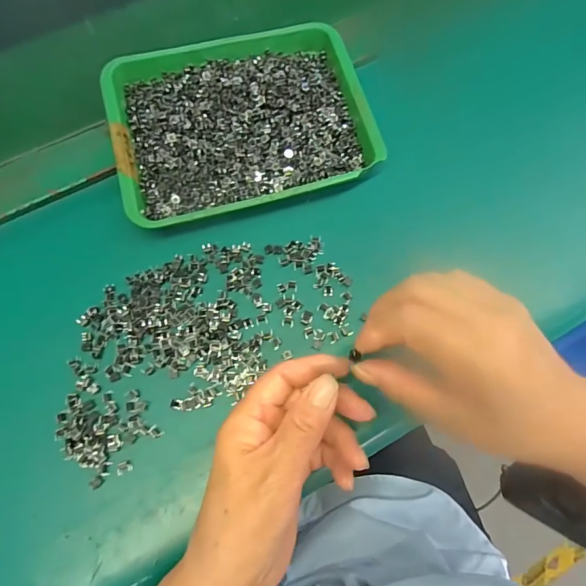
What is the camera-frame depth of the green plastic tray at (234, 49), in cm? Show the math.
Edge pixels: (111, 148), (366, 97)
Physical size parallel to the image plane ≈ 22.9 cm
Apparent size = √((366 − 111)² + (148 − 97)²) = 260 px
Focal length ≈ 400 px
Depth = focal length × physical size / apparent size = 400 × 22.9 / 260 = 35.2 cm
